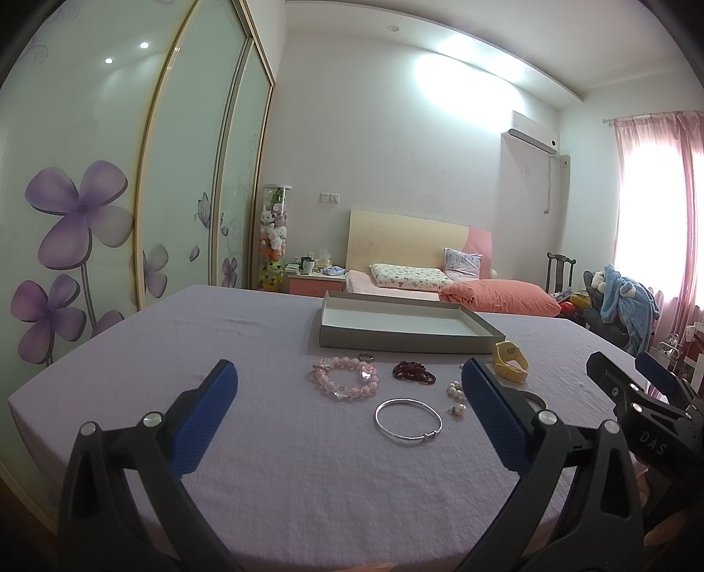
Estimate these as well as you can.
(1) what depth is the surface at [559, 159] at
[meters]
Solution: 2.420 m
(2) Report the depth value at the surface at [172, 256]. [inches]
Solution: 41.9 in
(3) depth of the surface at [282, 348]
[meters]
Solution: 0.385 m
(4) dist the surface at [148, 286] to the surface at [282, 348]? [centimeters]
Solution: 88.5 cm
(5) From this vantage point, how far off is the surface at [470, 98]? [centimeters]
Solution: 219.8 cm
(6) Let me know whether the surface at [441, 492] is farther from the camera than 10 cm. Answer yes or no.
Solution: yes
